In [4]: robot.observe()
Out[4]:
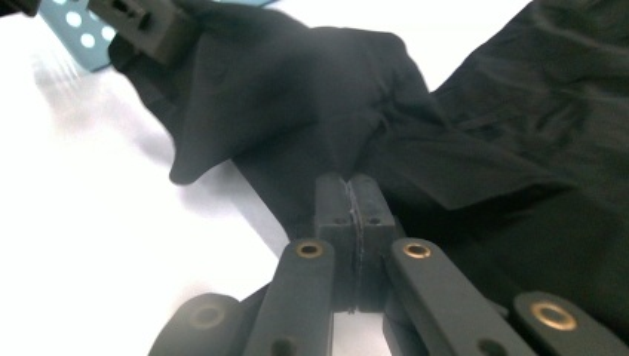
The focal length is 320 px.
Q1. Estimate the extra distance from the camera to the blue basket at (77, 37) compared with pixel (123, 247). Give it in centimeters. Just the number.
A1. 7.2

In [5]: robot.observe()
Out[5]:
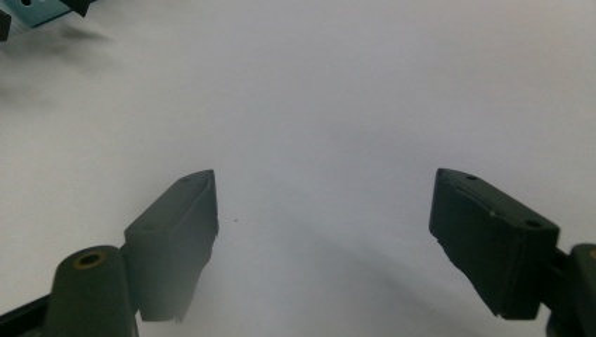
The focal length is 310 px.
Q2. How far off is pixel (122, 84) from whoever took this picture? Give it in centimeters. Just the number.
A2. 24.0

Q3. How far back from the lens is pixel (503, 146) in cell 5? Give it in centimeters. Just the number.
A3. 16.3

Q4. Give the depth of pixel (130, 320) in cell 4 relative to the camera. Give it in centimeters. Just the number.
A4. 13.3

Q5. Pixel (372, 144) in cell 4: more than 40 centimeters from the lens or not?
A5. no

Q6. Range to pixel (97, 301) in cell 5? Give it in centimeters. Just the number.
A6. 5.1

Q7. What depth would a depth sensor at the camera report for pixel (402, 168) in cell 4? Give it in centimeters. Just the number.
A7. 15.5

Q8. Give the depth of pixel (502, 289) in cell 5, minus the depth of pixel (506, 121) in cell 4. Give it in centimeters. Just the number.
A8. -11.0

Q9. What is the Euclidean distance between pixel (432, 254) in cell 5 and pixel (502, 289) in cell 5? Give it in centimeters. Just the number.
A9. 6.7

